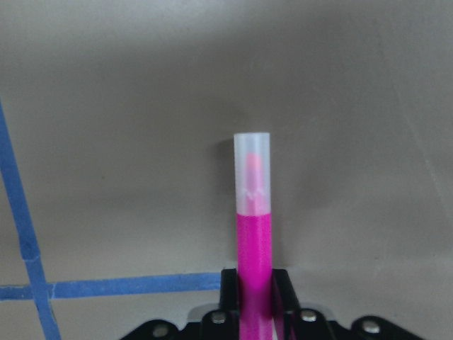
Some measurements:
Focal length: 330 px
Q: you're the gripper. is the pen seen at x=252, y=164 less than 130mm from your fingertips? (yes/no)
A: yes
